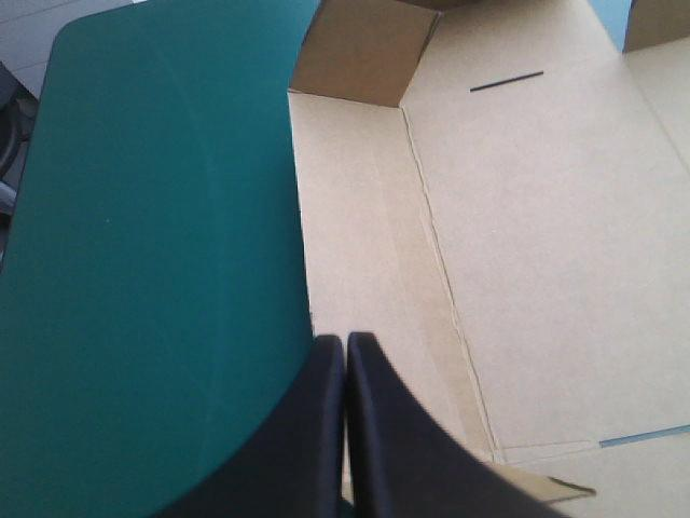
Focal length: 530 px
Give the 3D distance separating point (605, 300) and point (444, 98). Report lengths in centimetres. Around 19.7 centimetres, point to point.
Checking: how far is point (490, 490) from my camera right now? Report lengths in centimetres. It's about 6.3 centimetres away.
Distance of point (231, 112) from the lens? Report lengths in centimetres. Around 49.1 centimetres.
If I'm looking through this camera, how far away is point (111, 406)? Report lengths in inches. Roughly 15.0 inches from the viewpoint.
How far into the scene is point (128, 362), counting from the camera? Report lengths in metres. Looks like 0.394 metres.
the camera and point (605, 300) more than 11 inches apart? Yes
